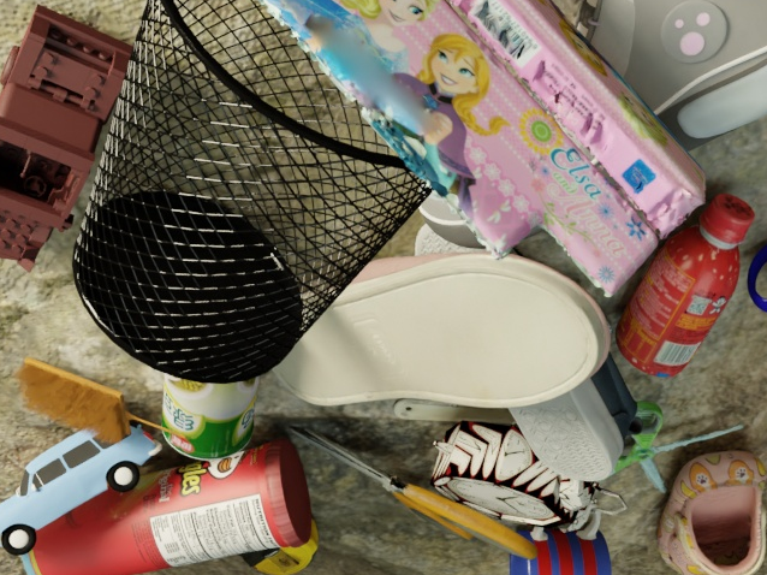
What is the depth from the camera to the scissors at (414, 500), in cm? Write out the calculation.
Edge pixels: (289, 430), (537, 549)
True size across the view ≈ 22.3 cm
Size in the image = sqrt((537 - 289)^2 + (549 - 430)^2) = 275 px
Focal length ≈ 1100 px
Distance = focal length * true size / size in the image = 1100 * 22.3 / 275 = 89.2 cm
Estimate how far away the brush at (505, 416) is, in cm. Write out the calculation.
Edge pixels: (392, 411), (663, 413)
True size across the view ≈ 21.9 cm
Size in the image = sqrt((663 - 392)^2 + (413 - 411)^2) = 271 px
Distance = focal length * true size / size in the image = 1100 * 21.9 / 271 = 88.9 cm
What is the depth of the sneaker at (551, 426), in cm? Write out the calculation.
Edge pixels: (427, 226), (594, 482)
True size across the view ≈ 21.6 cm
Size in the image = sqrt((594 - 427)^2 + (482 - 226)^2) = 306 px
Distance = focal length * true size / size in the image = 1100 * 21.6 / 306 = 77.6 cm
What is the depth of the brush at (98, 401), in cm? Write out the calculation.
Edge pixels: (22, 362), (163, 430)
True size across the view ≈ 11.2 cm
Size in the image = sqrt((163 - 22)^2 + (430 - 362)^2) = 157 px
Distance = focal length * true size / size in the image = 1100 * 11.2 / 157 = 78.5 cm
